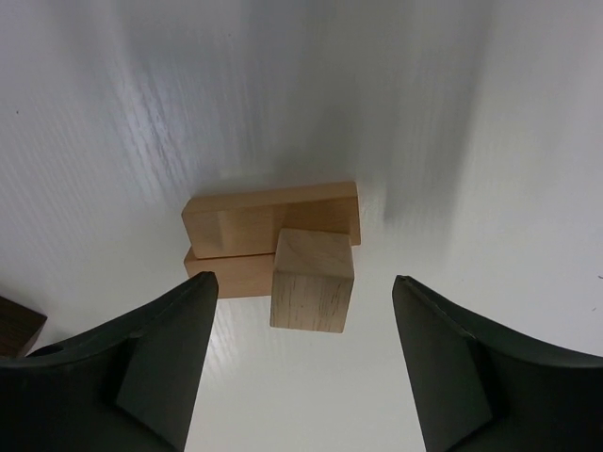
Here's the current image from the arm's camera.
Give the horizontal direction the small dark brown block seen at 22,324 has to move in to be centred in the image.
right
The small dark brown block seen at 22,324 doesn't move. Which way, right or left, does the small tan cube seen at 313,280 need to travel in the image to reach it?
left
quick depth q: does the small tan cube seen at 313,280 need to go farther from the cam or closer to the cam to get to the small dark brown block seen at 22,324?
farther
